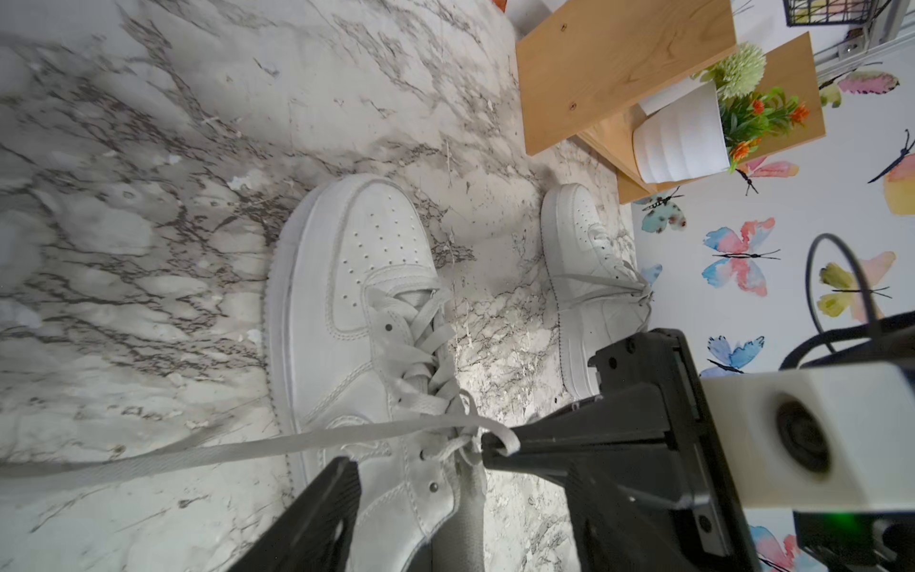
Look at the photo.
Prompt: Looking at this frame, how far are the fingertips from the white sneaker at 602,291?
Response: Approx. 35.0 centimeters.

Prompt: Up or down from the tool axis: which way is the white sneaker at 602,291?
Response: Down.

